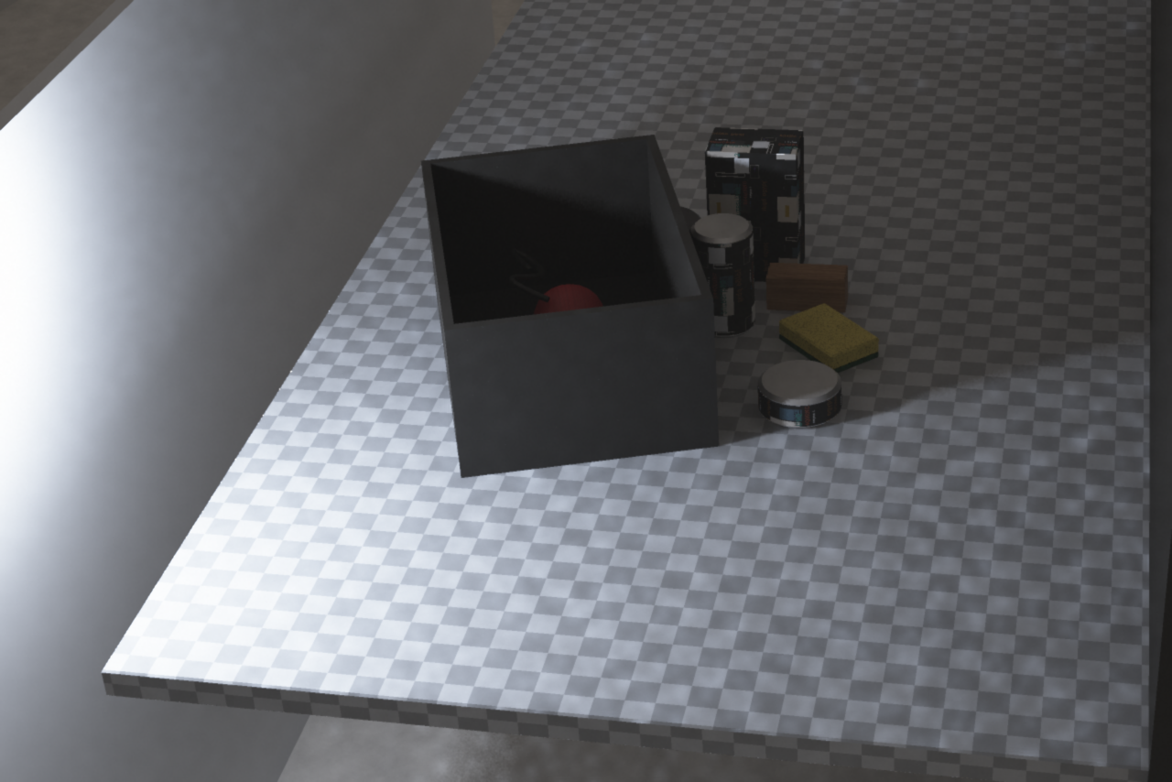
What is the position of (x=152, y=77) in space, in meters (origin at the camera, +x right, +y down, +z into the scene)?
(-0.460, -0.332, 2.308)

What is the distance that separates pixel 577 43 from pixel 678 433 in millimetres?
1068

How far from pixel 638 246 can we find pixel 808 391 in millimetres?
365

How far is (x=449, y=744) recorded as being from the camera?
285.1 cm

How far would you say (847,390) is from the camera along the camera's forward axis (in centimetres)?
225.4

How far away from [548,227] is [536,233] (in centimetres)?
1.6

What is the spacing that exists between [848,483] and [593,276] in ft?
1.637

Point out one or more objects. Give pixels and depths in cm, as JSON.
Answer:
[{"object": "block", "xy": [806, 287], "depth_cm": 238.1}]

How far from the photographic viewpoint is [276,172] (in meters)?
2.681

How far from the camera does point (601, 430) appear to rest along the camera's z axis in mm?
2153

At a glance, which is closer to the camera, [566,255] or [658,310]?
[658,310]

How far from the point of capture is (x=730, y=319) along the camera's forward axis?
234.4 cm

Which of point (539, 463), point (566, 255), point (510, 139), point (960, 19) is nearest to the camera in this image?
point (539, 463)

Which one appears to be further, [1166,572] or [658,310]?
[658,310]

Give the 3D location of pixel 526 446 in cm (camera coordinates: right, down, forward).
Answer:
(-5.8, 5.5, 215.2)

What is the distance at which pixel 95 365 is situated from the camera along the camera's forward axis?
2215 millimetres

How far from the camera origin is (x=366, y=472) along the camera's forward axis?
2.183 meters

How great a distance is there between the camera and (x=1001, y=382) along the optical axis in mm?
2248
